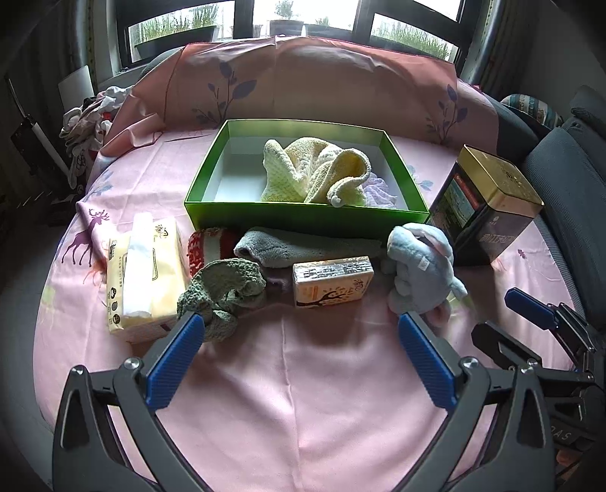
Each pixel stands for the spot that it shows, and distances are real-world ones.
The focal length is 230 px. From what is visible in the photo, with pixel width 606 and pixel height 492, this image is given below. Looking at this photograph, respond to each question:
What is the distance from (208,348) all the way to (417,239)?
22.9 centimetres

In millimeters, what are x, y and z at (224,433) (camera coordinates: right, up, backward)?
(-71, -168, -150)

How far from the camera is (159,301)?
0.561 ft

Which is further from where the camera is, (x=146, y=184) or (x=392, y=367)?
(x=146, y=184)

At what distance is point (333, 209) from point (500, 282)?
12.06 inches

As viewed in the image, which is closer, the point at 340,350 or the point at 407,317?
the point at 407,317

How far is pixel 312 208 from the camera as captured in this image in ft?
0.754

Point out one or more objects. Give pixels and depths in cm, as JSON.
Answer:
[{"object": "yellow towel", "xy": [314, 172], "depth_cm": 26.8}, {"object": "pink cloth", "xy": [303, 416], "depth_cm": 16.8}]

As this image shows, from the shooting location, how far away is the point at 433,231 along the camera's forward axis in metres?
0.194

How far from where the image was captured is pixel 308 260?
22.8 cm

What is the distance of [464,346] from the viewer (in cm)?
21.1

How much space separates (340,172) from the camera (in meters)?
0.230

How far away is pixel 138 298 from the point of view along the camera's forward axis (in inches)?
6.27

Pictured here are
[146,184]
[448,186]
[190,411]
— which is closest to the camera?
[190,411]

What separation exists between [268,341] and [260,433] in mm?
94

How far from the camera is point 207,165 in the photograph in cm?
27.2

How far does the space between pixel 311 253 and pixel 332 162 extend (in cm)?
9.6

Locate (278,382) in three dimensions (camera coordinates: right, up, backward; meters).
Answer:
(-0.023, -0.124, -0.187)
